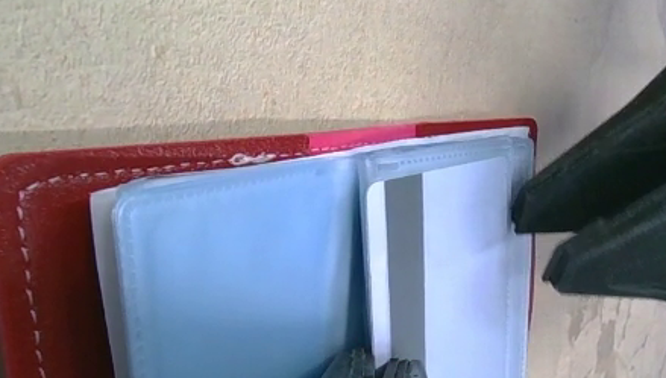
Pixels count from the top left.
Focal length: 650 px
range to the surface at (213, 93) = 12cm
farther from camera (the surface at (433, 240) vs the surface at (157, 359)) = The surface at (433, 240)
extra depth of the surface at (644, 103) over the surface at (37, 195) = 7cm
the surface at (475, 146) depth estimate = 16cm
